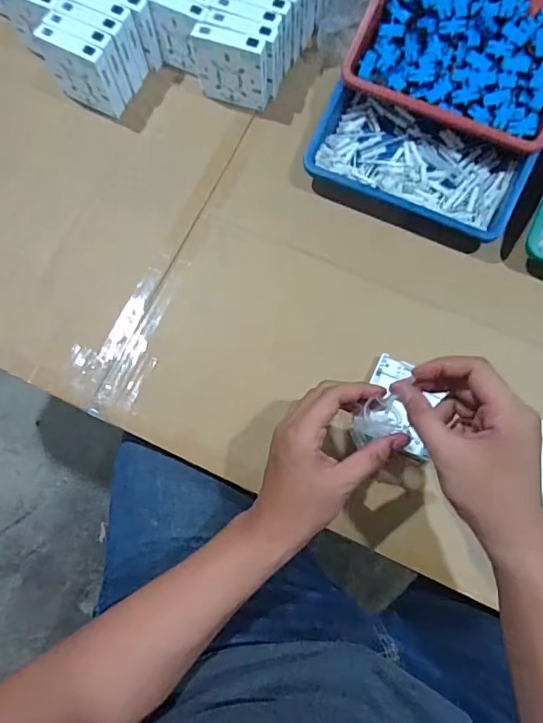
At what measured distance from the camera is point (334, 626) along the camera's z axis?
41.0cm

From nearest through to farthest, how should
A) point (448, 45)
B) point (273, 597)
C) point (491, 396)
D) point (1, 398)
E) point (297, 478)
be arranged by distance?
point (491, 396) → point (297, 478) → point (273, 597) → point (448, 45) → point (1, 398)

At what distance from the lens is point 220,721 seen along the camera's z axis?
12.11 inches

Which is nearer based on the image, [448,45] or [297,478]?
[297,478]

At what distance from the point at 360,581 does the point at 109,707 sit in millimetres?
881

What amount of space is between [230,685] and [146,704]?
0.059 meters

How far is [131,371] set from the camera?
538mm

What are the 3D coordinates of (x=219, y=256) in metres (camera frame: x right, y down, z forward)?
(-0.062, -0.127, 0.580)

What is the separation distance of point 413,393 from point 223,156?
1.309ft

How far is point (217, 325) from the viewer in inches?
23.33

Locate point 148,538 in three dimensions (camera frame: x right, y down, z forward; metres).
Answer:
(-0.116, 0.168, 0.459)

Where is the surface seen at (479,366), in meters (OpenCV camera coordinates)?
(0.146, 0.004, 0.339)

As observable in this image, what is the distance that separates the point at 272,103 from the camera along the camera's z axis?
0.621 m

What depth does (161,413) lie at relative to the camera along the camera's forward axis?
55.9 centimetres

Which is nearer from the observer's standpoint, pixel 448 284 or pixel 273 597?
pixel 273 597

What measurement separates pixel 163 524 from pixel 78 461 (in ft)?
2.841

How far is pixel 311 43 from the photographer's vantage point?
63.4 cm

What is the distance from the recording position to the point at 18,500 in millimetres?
1200

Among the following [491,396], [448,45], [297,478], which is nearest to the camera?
[491,396]

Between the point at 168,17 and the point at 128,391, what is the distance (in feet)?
1.474

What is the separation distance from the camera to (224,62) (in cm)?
56.4

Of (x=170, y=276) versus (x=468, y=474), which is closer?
(x=468, y=474)

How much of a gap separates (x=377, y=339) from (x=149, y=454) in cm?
31.0
